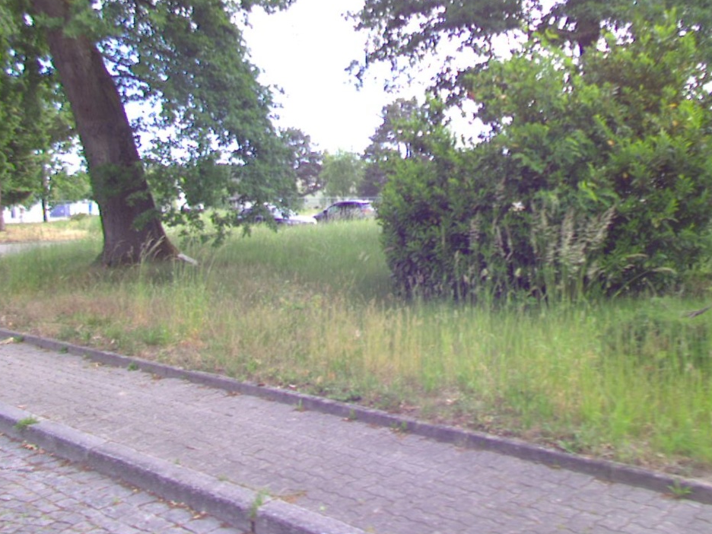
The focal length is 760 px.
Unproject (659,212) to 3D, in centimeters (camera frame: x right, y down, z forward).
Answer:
(361, -63, 889)

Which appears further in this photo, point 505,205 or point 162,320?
point 505,205

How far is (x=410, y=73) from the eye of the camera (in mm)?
24154

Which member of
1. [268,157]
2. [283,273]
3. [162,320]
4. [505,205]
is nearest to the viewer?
[162,320]

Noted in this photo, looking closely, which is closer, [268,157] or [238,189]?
[238,189]

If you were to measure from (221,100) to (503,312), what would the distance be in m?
7.26

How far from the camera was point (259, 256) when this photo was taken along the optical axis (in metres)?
16.0

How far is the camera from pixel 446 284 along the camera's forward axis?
1005 cm

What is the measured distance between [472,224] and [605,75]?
9.78 ft

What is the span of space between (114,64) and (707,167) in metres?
9.80

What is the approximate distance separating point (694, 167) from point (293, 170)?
24.1ft

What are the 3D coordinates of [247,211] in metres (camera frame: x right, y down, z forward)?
(-1.82, -0.92, 12.88)

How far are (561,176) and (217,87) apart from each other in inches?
268

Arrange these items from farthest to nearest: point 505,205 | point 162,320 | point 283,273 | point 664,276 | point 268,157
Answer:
point 283,273
point 268,157
point 505,205
point 664,276
point 162,320

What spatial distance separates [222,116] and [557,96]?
6346mm

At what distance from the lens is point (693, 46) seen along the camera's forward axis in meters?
9.30

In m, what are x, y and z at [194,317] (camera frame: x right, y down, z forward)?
(-1.82, 0.54, 8.68)

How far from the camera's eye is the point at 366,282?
12.4m

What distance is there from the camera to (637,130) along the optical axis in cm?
939

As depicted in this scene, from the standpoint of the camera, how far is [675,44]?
32.2 feet

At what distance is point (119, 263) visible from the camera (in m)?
14.7

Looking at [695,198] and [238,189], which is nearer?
[695,198]

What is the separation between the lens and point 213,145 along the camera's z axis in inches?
490
